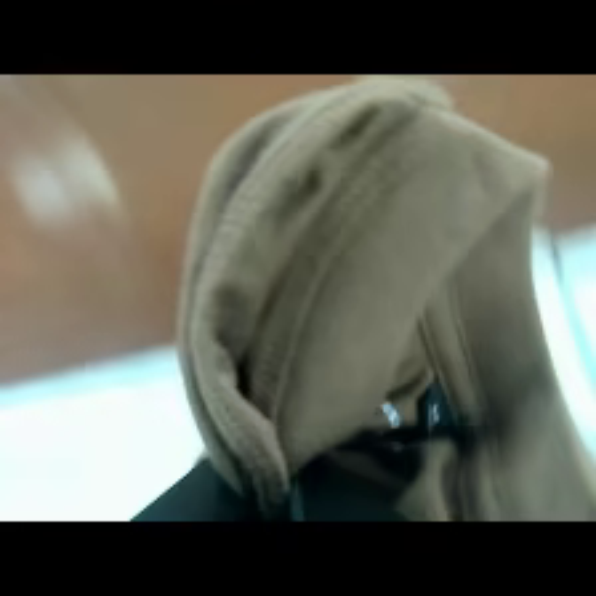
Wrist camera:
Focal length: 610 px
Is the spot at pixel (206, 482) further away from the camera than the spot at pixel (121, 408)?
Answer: nope
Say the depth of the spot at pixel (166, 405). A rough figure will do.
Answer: 24 in
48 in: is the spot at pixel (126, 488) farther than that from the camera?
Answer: nope
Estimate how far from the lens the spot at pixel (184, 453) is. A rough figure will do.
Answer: 23 in
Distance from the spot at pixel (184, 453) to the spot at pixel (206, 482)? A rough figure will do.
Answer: 17 in
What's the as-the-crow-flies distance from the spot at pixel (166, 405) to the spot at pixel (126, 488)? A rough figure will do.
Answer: 3 in
